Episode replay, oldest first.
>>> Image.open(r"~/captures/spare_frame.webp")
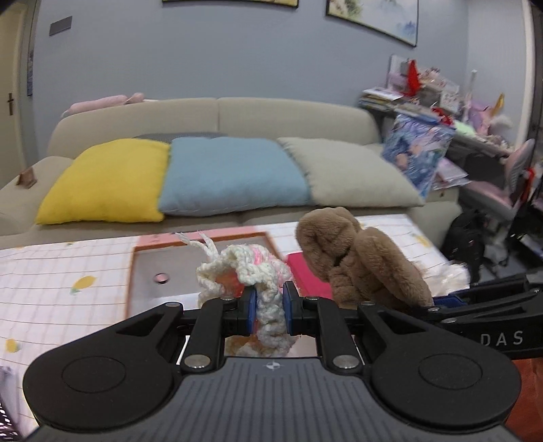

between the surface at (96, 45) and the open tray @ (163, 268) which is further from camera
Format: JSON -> {"answer": "surface at (96, 45)"}
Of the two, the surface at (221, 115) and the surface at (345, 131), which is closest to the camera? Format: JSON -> {"answer": "surface at (221, 115)"}
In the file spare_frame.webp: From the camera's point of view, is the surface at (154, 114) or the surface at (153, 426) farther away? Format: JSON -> {"answer": "surface at (154, 114)"}
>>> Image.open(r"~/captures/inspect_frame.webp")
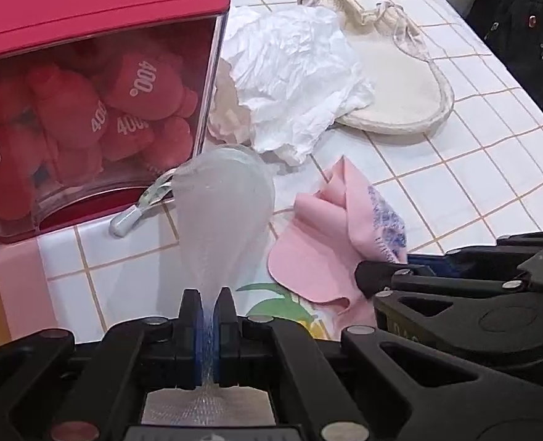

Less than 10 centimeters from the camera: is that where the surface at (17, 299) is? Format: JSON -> {"answer": false}
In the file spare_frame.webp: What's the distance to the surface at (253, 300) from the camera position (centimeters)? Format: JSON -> {"answer_cm": 12.1}
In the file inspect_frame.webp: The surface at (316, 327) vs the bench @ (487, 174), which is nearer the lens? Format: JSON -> {"answer": "surface at (316, 327)"}
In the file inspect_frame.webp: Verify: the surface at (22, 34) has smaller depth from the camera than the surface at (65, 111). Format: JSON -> {"answer": true}
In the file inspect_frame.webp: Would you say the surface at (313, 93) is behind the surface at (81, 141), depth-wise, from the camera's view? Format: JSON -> {"answer": true}
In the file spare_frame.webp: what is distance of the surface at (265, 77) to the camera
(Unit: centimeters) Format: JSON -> {"answer_cm": 131.2}
